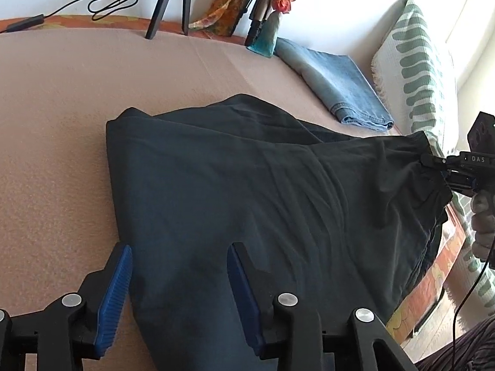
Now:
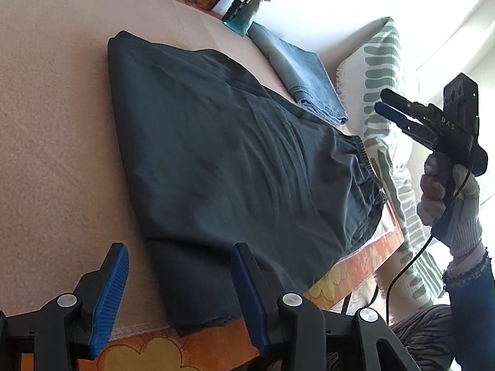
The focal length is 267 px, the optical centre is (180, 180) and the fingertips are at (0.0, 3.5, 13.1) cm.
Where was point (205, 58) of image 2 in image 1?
[234, 109]
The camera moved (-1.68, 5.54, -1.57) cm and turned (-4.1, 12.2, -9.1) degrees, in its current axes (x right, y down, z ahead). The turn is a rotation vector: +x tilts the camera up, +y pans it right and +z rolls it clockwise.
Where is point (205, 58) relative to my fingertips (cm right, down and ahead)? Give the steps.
In image 1: (234, 109)
Lens distortion: too large to triangulate
Depth ~ 30.0 cm
Right of the camera ~ 3.1 cm
Down from the camera ~ -14.9 cm
Offset = (right, down, depth) - fingertips = (3.1, -14.9, 30.0) - (0.0, 3.5, 13.1) = (3.1, -18.4, 16.9) cm
Would closing now pinch that exact spot? no
